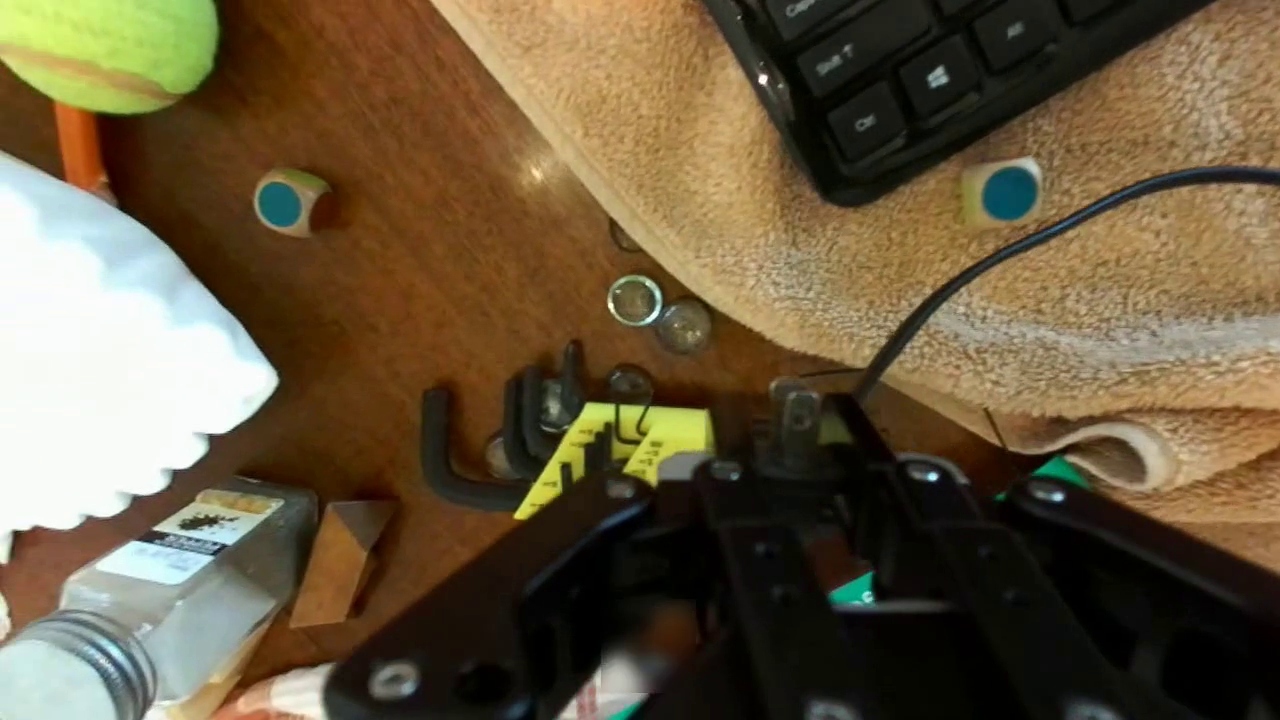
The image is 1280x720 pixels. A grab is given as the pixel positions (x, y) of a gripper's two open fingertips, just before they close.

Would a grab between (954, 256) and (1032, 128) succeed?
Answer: Yes

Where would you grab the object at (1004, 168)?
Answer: [[926, 206], [1059, 181]]

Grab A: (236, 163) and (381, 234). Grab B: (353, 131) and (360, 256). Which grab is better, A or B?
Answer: A

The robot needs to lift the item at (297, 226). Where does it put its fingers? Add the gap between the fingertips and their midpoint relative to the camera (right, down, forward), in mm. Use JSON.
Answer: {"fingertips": [[294, 138], [322, 261]], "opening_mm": 45, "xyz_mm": [-123, -59, 269]}

